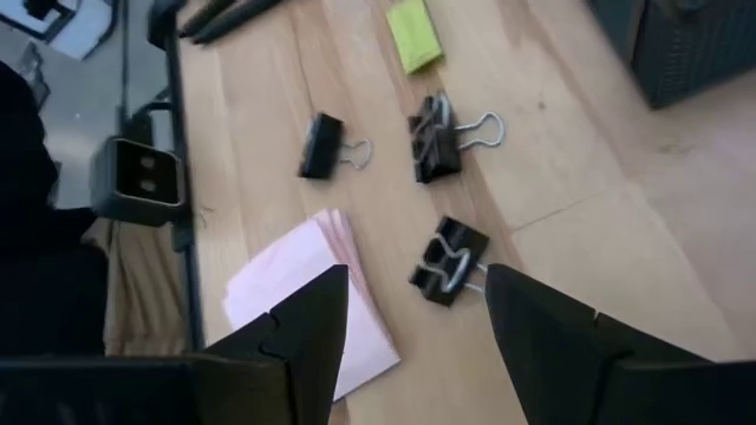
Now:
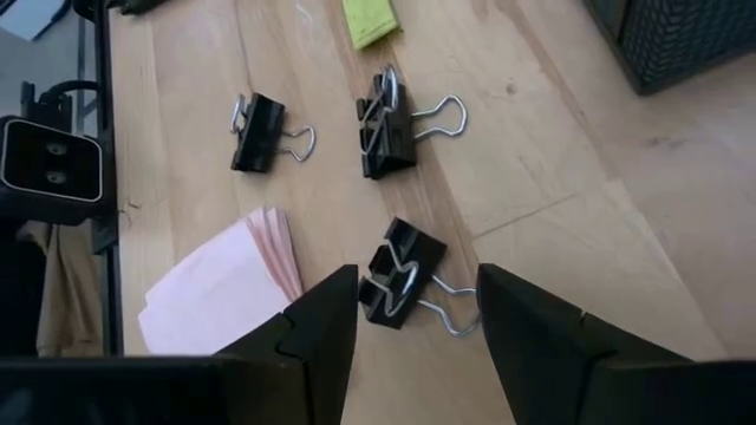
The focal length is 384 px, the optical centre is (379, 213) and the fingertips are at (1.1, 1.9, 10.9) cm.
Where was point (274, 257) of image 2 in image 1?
[341, 250]
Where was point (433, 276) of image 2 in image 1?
[477, 264]
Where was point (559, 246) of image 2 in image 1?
[584, 237]
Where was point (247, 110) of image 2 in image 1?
[314, 128]
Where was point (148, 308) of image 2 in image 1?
[229, 298]
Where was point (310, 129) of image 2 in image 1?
[366, 141]
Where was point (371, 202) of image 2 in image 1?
[422, 202]
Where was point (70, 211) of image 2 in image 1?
[158, 215]
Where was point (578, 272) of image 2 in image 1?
[601, 259]
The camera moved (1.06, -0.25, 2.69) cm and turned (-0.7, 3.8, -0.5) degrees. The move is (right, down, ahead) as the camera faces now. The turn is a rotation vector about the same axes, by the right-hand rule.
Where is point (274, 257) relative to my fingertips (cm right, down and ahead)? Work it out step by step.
Same point in image 1: (341, 250)
Lens distortion: small
Corrected for the turn = (341, 250) rotated by (0.7, -3.8, 0.5) degrees = (315, 245)
Disparity in x = 315 - 274 = 41 px
Pixels from centre = 315 - 379 = -64 px
Depth = (focal length · move right - pixels from centre · move ahead) / disparity = (384 · 1.06 - (-64) · 2.69) / 41 = (407.04 - (-172.16)) / 41 = 579.2 / 41 = 14.1 cm
Right of the camera = (x - centre x) · depth / focal length = (274 - 379) · 14.1 / 384 = -3.9 cm
Down from the camera = (y - centre y) · depth / focal length = (257 - 213) · 14.1 / 384 = 1.6 cm
Offset = (right, down, depth) - fingertips = (-3.9, 1.6, 14.1) - (1.1, 1.9, 10.9) = (-5.0, -0.3, 3.2) cm
If I closed now, would that point be between the fingertips? no
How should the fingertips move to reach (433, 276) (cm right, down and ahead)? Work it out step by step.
Same point in image 1: (477, 264)
Lens distortion: small
Corrected for the turn = (477, 264) rotated by (0.7, -3.8, 0.5) degrees = (450, 259)
Disparity in x = 450 - 433 = 17 px
Pixels from centre = 450 - 379 = 71 px
Depth = (focal length · move right - pixels from centre · move ahead) / disparity = (384 · 1.06 - 71 · 2.69) / 17 = (407.04 - 190.99) / 17 = 216.05 / 17 = 12.7 cm
Right of the camera = (x - centre x) · depth / focal length = (433 - 379) · 12.7 / 384 = 1.8 cm
Down from the camera = (y - centre y) · depth / focal length = (276 - 213) · 12.7 / 384 = 2.1 cm
Offset = (right, down, depth) - fingertips = (1.8, 2.1, 12.7) - (1.1, 1.9, 10.9) = (0.7, 0.2, 1.8) cm
If I closed now, would that point be between the fingertips? no
